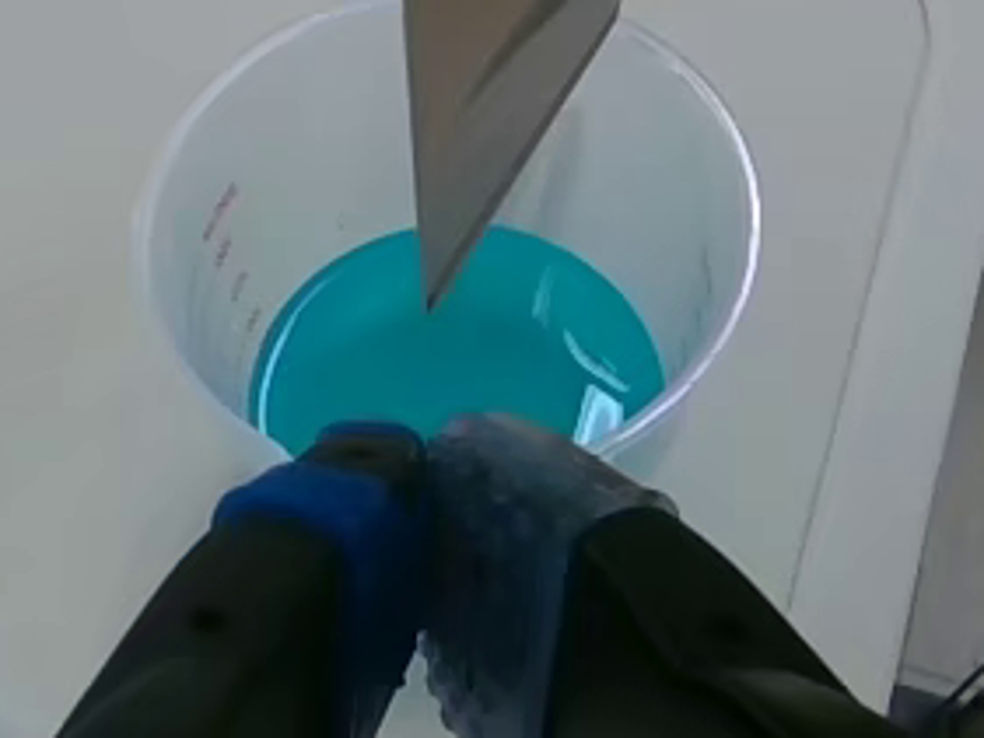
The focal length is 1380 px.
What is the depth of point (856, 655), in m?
0.253
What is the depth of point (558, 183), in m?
0.258
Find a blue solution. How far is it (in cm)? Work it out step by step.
Pixel: (534, 337)
Edges: (265, 345), (646, 332)
Size in the image = √((646 − 265)² + (345 − 332)²) = 381 px
True size ≈ 7.3 cm
Distance from the camera = focal length × true size ÷ size in the image = 1380 × 7.3 ÷ 381 = 26.4 cm
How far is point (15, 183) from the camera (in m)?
0.327
